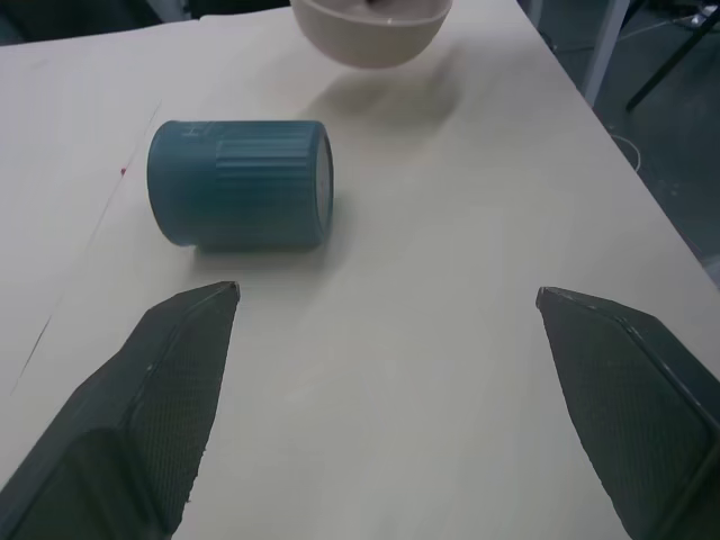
Input: How far are the spot at pixel (213,305) and the spot at pixel (239,134) from each other in cm? Number only.
Output: 19.4
Input: Which is closer to where the photo was taken from, the spot at pixel (82,389) or the spot at pixel (239,134)?
Output: spot at pixel (82,389)
Input: What distance separates the spot at pixel (300,187) from the camera in cm? Number only.
Output: 25.0
Input: Report the depth value at the spot at pixel (172,523). Report lengths in cm. Number only.
Output: 6.7
